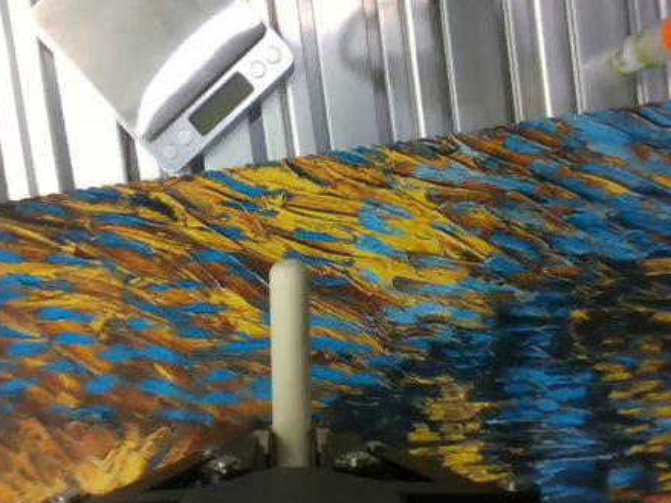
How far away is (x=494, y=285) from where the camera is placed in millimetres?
429

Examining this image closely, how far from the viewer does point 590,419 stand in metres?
0.438

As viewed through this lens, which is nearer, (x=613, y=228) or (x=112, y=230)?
(x=112, y=230)

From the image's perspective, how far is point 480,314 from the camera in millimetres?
429

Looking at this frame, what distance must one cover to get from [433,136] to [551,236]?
0.095 meters

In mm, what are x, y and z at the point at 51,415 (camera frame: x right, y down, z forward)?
(-170, 98, 408)

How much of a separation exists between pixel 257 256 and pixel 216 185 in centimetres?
4.9

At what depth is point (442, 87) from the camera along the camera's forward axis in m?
0.423

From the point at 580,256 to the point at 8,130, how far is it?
35.2 cm

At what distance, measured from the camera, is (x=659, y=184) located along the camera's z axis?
0.436 m

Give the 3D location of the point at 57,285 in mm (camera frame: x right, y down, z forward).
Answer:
(-166, 20, 405)

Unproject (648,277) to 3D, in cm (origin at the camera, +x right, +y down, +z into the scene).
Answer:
(19.3, 1.6, 43.7)

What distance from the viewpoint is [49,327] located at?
406 millimetres

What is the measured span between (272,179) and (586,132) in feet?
0.633

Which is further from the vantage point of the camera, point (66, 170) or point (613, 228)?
point (613, 228)

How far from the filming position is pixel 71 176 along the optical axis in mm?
405

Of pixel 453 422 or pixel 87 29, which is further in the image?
pixel 453 422

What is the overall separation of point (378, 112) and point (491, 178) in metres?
0.080

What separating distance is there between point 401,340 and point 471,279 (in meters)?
0.057

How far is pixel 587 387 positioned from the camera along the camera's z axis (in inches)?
17.19

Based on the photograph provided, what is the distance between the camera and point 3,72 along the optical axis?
39.9cm
